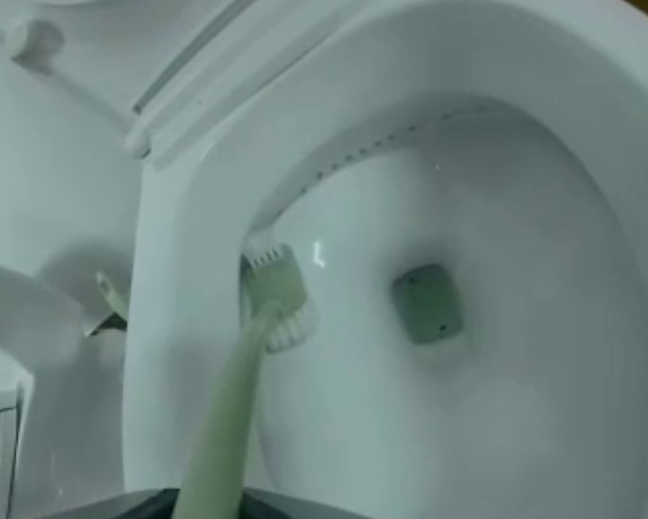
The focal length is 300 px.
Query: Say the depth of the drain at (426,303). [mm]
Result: The drain at (426,303) sits about 369mm away.
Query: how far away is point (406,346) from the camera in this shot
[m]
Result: 0.353m.
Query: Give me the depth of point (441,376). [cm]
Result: 31.9cm.
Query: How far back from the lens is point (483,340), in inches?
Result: It's 12.5in away.
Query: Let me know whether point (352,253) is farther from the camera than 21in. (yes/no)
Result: no
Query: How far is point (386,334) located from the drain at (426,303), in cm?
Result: About 6.0cm.
